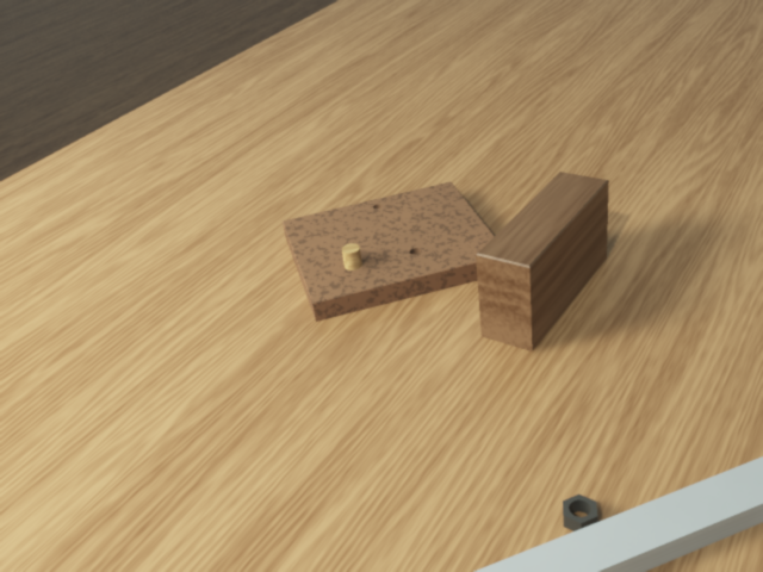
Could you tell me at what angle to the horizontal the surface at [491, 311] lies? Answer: About 90 degrees.
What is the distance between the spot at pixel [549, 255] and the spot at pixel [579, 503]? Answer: About 12.6 centimetres.
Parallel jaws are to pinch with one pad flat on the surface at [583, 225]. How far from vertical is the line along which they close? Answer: About 90 degrees.
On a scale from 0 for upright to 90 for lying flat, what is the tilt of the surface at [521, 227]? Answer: About 90 degrees.
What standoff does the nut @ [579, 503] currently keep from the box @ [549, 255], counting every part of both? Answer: About 10.0 centimetres.
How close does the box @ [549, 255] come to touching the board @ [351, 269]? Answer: About 1.5 centimetres.
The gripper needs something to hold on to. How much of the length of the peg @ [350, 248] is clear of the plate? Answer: About 1.1 centimetres.
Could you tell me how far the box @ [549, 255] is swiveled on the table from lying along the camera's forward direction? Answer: About 39 degrees.
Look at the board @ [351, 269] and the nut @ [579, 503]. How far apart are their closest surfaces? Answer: About 16.9 centimetres.
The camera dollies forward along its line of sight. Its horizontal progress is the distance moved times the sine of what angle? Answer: About 57 degrees.
